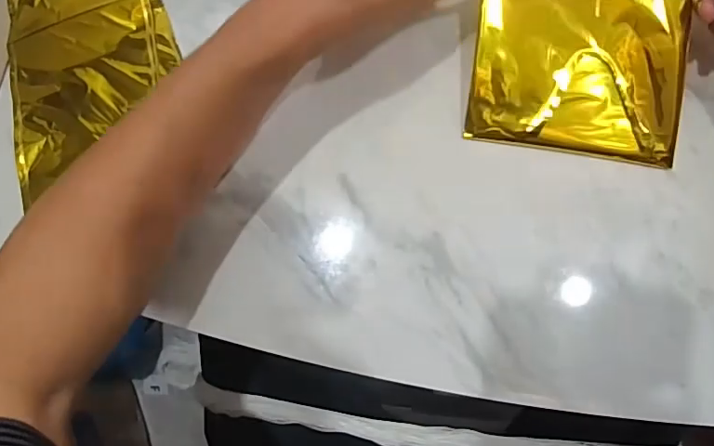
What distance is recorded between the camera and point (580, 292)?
1.028ft

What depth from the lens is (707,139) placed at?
12.49 inches

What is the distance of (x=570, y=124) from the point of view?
31.5cm

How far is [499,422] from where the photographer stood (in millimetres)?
472

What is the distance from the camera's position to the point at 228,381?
0.491 m

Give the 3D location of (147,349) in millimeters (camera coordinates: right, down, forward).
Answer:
(-377, 230, 962)

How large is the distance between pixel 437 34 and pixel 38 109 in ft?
0.926

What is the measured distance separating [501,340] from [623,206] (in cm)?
10.9

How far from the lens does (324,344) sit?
12.86 inches

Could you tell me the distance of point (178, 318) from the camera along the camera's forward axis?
0.335m

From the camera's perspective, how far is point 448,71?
33.6 centimetres

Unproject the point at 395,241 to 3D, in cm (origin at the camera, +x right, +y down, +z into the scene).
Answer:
(2.2, 1.0, 32.7)

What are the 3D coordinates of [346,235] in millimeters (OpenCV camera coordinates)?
(-6, 7, 331)

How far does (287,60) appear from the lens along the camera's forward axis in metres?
0.249
